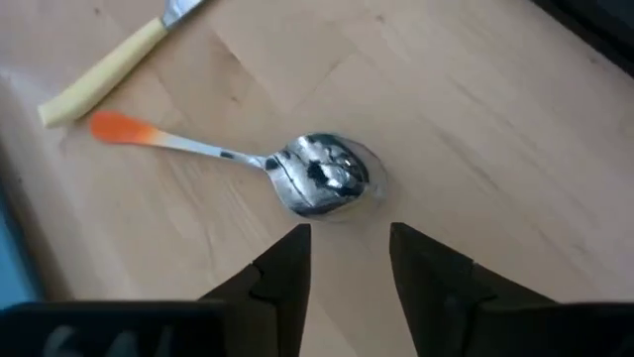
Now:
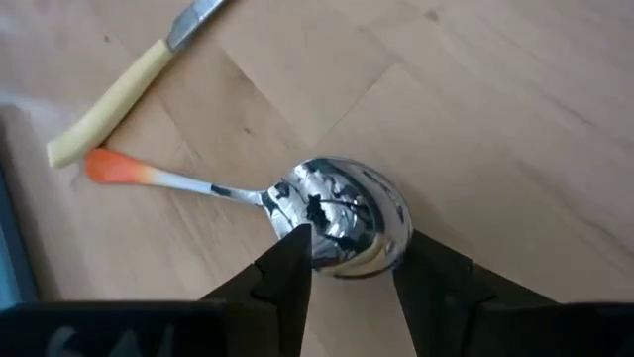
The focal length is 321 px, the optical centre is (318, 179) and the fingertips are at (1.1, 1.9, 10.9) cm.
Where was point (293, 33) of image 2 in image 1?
[274, 22]
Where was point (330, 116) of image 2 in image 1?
[302, 89]
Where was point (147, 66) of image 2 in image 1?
[143, 41]
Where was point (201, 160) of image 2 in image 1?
[192, 123]
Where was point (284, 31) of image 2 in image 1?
[267, 20]
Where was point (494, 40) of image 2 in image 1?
[424, 40]
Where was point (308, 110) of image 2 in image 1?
[285, 85]
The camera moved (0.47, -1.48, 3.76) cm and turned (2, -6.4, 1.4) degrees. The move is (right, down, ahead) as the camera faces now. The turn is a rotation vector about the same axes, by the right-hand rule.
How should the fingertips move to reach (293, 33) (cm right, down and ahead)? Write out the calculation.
In image 1: (274, 22)
Lens distortion: small
Corrected for the turn = (274, 22) rotated by (-2, 6.4, -1.4) degrees = (307, 38)
Shift in x = 307 - 293 = 14 px
Pixels from centre = 307 - 318 = -11 px
Depth = (focal length * move right - pixels from centre * move ahead) / shift = (321 * 0.47 - (-11) * 3.76) / 14 = (150.87 - (-41.36)) / 14 = 192.23 / 14 = 13.7 cm
Right of the camera = (x - centre x) * depth / focal length = (293 - 318) * 13.7 / 321 = -1.1 cm
Down from the camera = (y - centre y) * depth / focal length = (33 - 179) * 13.7 / 321 = -6.2 cm
Offset = (right, down, depth) - fingertips = (-1.1, -6.2, 13.7) - (1.1, 1.9, 10.9) = (-2.2, -8.1, 2.8) cm
Would the fingertips close on that exact spot? no
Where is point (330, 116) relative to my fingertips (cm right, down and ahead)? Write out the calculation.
In image 1: (302, 89)
Lens distortion: small
Corrected for the turn = (302, 89) rotated by (-2, 6.4, -1.4) degrees = (336, 101)
Shift in y = 101 - 116 = -15 px
Pixels from centre = 101 - 179 = -78 px
Depth = (focal length * move down - pixels from centre * move ahead) / shift = (321 * (-1.48) - (-78) * 3.76) / (-15) = (-475.08 - (-293.28)) / (-15) = -181.8 / (-15) = 12.1 cm
Right of the camera = (x - centre x) * depth / focal length = (330 - 318) * 12.1 / 321 = 0.5 cm
Down from the camera = (y - centre y) * depth / focal length = (116 - 179) * 12.1 / 321 = -2.4 cm
Offset = (right, down, depth) - fingertips = (0.5, -2.4, 12.1) - (1.1, 1.9, 10.9) = (-0.6, -4.3, 1.2) cm
Would the fingertips close on that exact spot? no
